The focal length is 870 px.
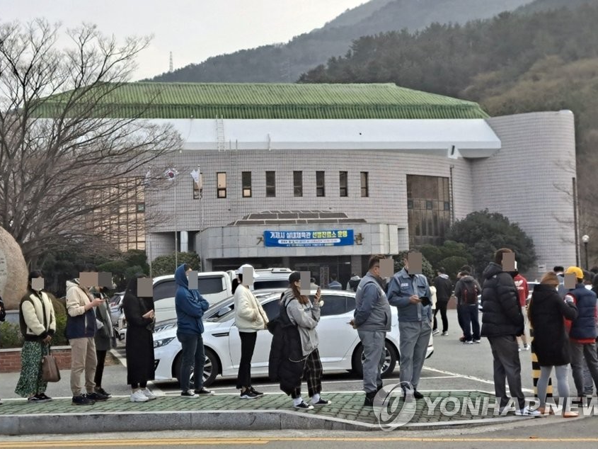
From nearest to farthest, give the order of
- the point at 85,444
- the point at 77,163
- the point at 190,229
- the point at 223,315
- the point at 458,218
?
the point at 85,444
the point at 223,315
the point at 77,163
the point at 190,229
the point at 458,218

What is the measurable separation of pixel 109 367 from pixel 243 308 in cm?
739

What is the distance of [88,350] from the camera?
37.3 ft

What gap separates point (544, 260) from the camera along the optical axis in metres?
64.9

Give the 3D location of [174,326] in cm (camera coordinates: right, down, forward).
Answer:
(-212, 173, 1466)

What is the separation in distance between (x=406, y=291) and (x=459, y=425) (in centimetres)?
183

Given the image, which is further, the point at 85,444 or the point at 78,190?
the point at 78,190

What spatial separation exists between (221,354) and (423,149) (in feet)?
167

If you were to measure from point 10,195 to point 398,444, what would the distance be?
20.9m

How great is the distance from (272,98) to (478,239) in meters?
18.8

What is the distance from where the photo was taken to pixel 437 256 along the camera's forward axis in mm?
58600

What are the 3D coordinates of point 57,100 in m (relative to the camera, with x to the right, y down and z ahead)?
(-8.38, -4.31, 29.82)

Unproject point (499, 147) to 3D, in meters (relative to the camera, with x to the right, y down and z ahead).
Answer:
(15.31, -5.87, 66.65)

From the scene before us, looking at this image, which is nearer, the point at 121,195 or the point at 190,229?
the point at 121,195

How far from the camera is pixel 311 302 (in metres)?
10.8

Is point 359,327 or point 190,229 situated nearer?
point 359,327

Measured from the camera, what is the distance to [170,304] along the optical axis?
20.9 meters

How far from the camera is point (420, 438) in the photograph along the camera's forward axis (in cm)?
899

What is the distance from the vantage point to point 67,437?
9.57m

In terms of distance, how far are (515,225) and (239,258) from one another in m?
23.5

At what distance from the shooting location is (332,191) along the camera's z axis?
59464 millimetres

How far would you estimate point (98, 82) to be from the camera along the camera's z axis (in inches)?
1051

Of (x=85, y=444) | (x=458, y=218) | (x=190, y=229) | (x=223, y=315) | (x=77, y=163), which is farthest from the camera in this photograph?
(x=458, y=218)
